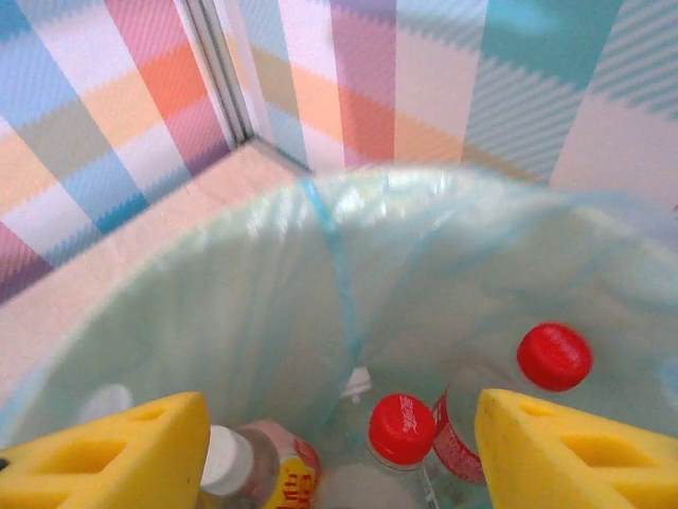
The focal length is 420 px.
- the bin located at x=234, y=308 distance along gripper axis: 11.6 centimeters.
- the bin located at x=234, y=308 side-to-side offset: 5.4 centimeters left.
